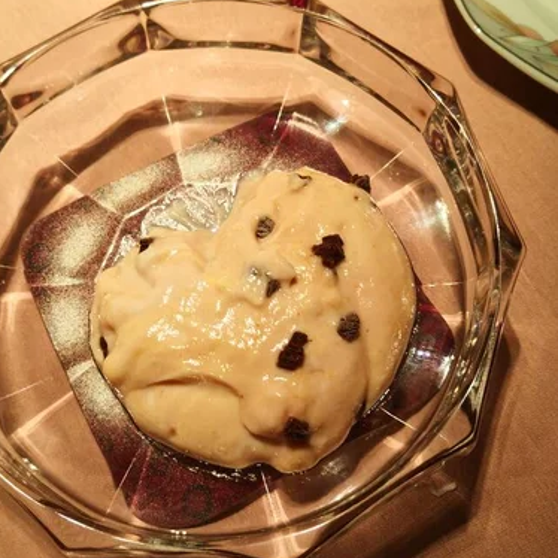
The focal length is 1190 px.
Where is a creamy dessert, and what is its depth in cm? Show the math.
Location: (258, 323)
Opposite edges: (121, 394), (402, 248)
Size in pixels = sqrt((402 - 121)^2 + (394 - 248)^2) = 317 px
True size ≈ 6.8 cm
Depth = focal length * true size / size in pixels = 1190 * 6.8 / 317 = 25.5 cm
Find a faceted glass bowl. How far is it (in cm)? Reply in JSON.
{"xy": [130, 129], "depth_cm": 29.9}
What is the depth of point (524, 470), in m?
0.266
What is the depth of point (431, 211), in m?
0.284
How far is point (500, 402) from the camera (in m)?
0.271
